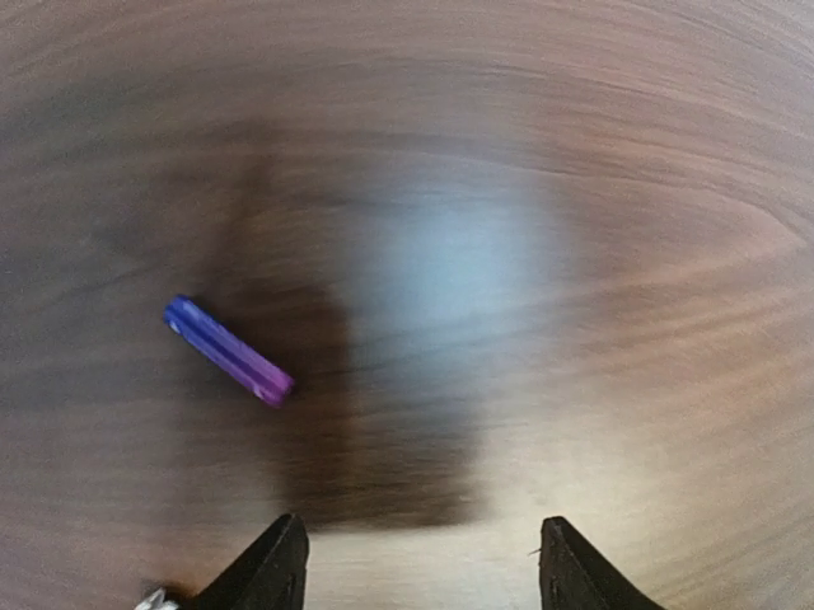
distance from fingertips to the slim purple battery at x=270, y=384 (inches): 2
